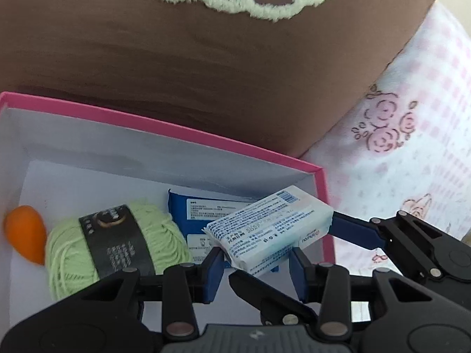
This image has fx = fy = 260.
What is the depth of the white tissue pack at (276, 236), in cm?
17.5
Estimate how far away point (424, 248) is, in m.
0.15
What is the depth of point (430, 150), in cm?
28.4
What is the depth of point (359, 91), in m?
0.23
